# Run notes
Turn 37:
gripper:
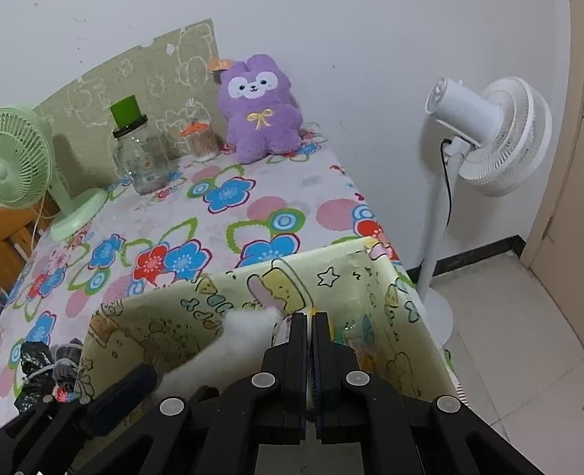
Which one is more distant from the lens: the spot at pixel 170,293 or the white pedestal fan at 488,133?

The white pedestal fan at 488,133 is further away.

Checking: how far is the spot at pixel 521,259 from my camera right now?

That's 39.6in.

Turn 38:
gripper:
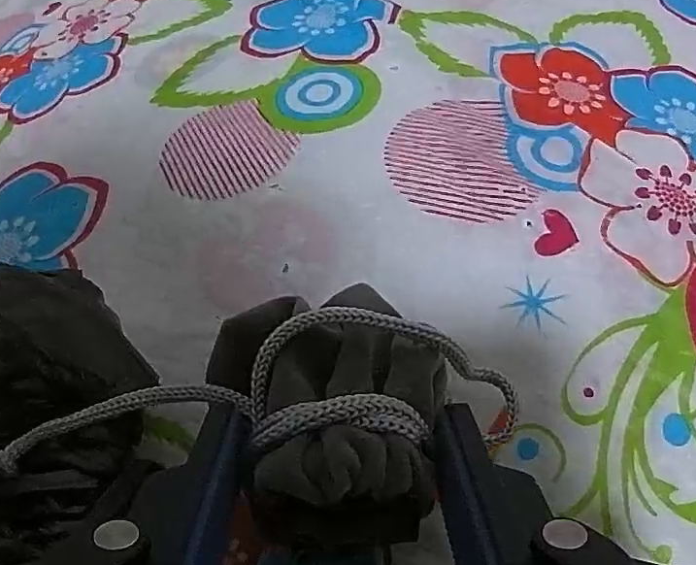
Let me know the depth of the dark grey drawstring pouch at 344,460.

Roughly 4.0in from the viewpoint.

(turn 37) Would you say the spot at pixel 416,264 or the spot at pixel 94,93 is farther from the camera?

I'd go with the spot at pixel 416,264.

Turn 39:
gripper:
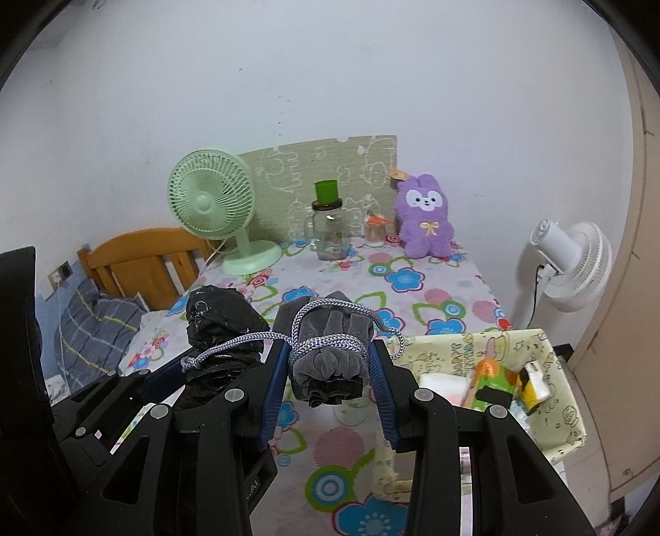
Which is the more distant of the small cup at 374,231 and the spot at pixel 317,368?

The small cup at 374,231 is further.

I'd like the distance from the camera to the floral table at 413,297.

17.9in, roughly.

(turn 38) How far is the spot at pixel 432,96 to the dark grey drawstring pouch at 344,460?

Looks like 6.4in.

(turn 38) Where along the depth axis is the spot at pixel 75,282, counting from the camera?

Around 5.4in.

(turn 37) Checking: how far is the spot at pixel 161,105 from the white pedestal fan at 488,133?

26.9in

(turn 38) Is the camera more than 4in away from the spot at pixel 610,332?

Yes.

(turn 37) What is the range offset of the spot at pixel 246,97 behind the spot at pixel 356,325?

I'd say 10.8in.

